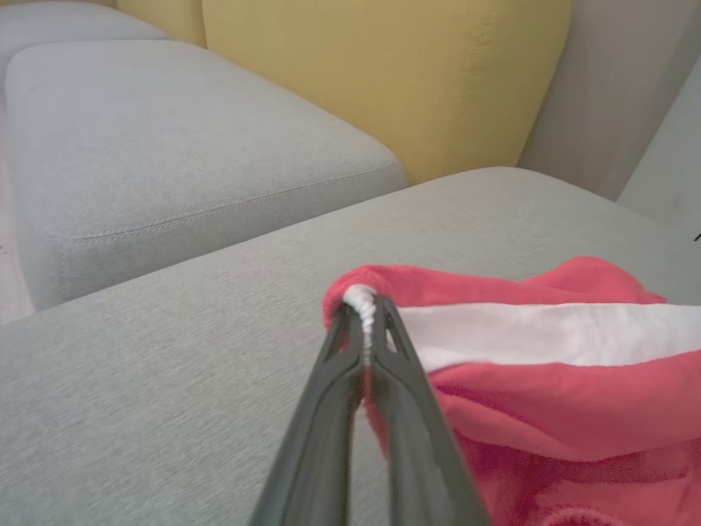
Let me know the depth of pixel (434, 260).
(A) 27.2 inches (B) 12.6 inches (C) 8.6 inches (D) 18.5 inches
=> B
Okay, pixel (595, 129) versus pixel (131, 391): which one's closer to the camera?
(A) pixel (595, 129) (B) pixel (131, 391)
=> B
Estimate how far from the lens pixel (198, 284) is.
(A) 11.4 inches (B) 5.8 inches
=> A
Would you say pixel (672, 265) sits under 7 inches away from the camera?
(A) Yes (B) No
=> B
What's the distance to pixel (63, 279) from the camera position?
(A) 8.1 inches (B) 58.4 inches (C) 15.6 inches (D) 30.2 inches
=> C
